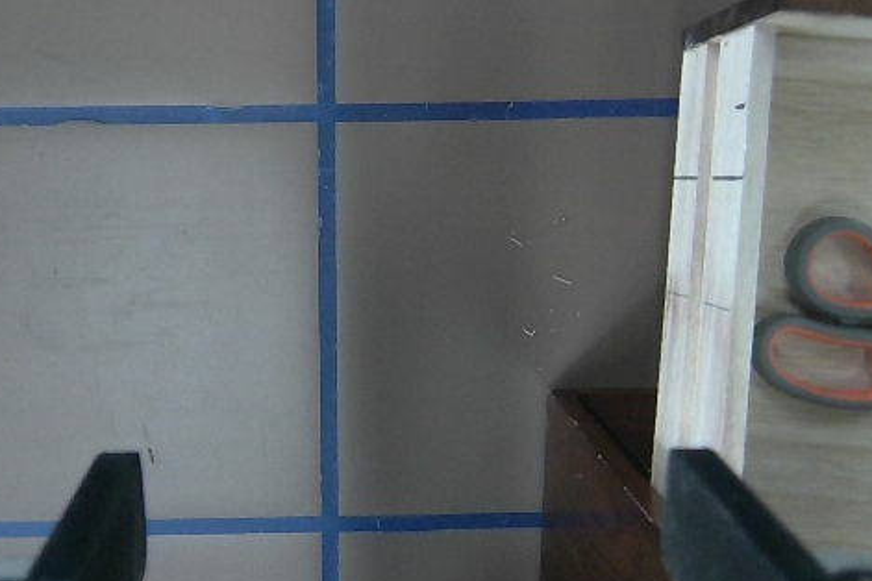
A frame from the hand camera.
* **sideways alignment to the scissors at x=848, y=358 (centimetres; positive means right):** 23
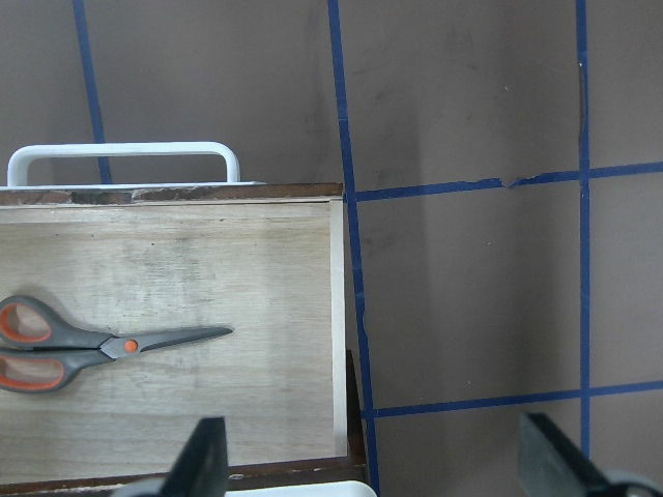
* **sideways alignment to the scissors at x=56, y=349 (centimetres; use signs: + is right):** -23
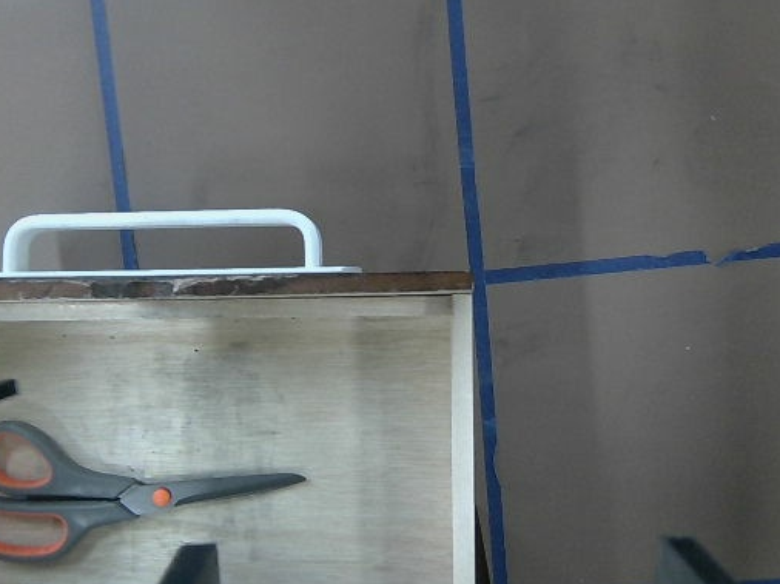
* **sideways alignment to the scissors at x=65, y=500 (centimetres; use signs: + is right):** -19
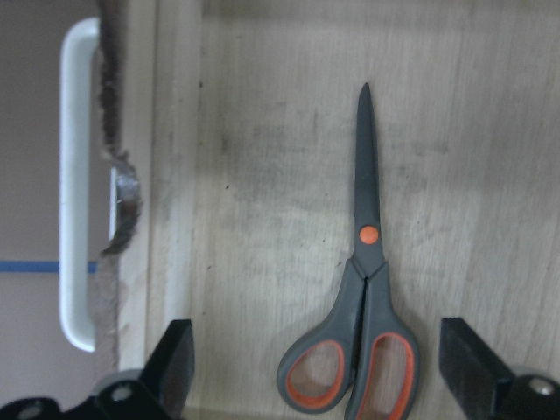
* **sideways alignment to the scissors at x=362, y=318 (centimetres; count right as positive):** 3
